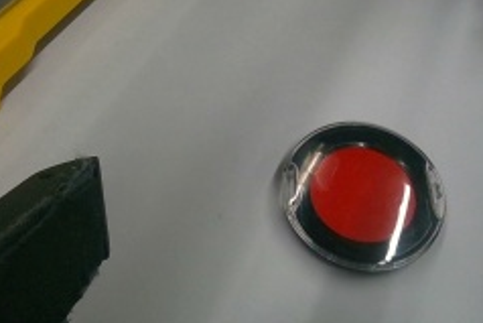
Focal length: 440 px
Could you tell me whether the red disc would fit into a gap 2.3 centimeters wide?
No.
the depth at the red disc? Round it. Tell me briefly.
Looks like 17 centimeters.
